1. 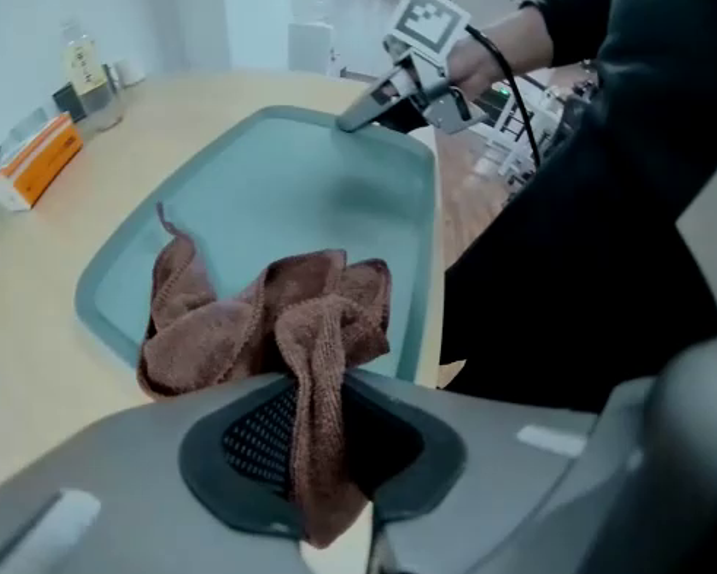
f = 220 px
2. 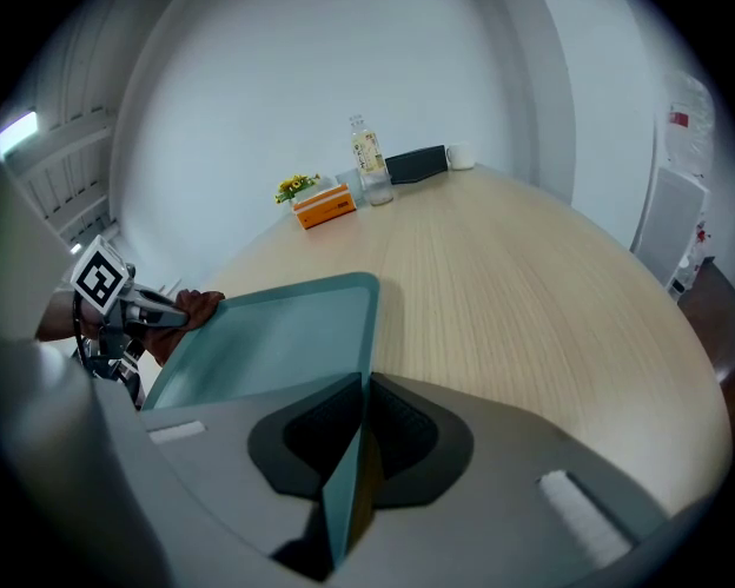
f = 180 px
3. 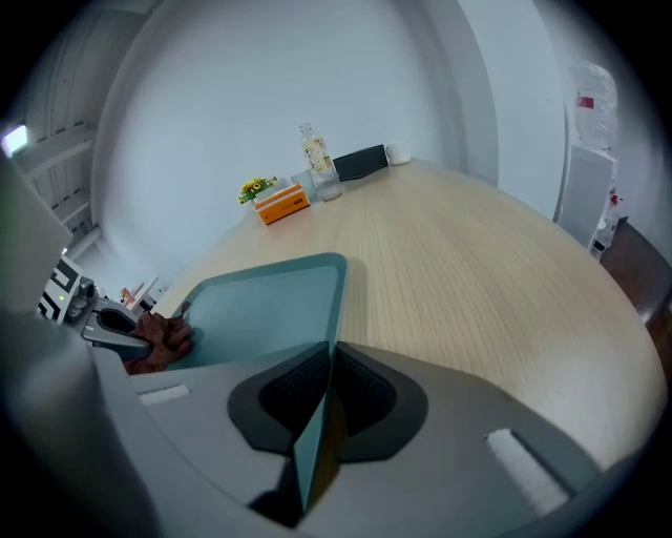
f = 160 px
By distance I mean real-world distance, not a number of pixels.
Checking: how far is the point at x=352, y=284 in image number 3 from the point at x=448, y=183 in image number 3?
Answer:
328 mm
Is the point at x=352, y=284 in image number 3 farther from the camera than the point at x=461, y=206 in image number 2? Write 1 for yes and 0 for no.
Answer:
0
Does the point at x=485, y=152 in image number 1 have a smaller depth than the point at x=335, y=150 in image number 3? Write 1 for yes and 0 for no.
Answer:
0
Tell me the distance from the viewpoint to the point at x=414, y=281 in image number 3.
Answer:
136 mm
